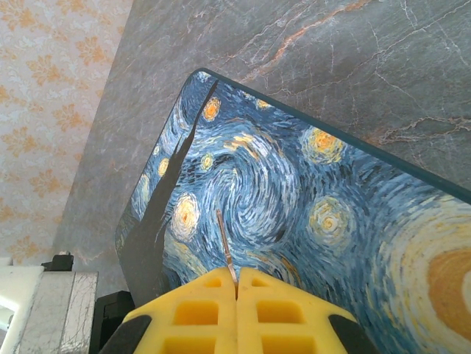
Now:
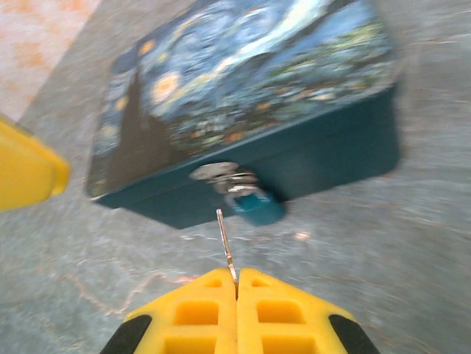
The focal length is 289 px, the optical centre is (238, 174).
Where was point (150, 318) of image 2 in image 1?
on the gripper
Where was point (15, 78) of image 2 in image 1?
[62, 142]
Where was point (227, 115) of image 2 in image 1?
hidden
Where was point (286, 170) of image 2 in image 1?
out of view
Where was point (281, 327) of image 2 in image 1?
on the gripper
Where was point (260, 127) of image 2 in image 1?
out of view
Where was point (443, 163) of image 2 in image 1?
out of view
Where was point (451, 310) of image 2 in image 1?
out of view
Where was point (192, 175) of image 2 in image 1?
out of view
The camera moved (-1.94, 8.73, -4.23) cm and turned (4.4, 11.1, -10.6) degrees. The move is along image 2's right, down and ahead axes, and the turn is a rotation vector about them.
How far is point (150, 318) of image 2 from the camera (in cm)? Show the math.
Same point in image 1: it moves with the camera, so can't triangulate
Estimated depth ≈ 6.3 cm
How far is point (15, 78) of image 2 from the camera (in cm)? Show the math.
Same point in image 1: (62, 142)
Lens distortion: small
With the camera's turn undone = (62, 142) rotated by (-4.4, -11.1, 10.6) degrees = (-15, 119)
Disparity in y = 119 − 78 = 41 px
Pixels from centre = 119 − 174 = -55 px
Depth = (focal length × move down − pixels from centre × move ahead) / disparity = (289 × 8.73 − (-55) × (-4.23)) / 41 = (2522.97 − 232.65) / 41 = 2290.32 / 41 = 55.9 cm
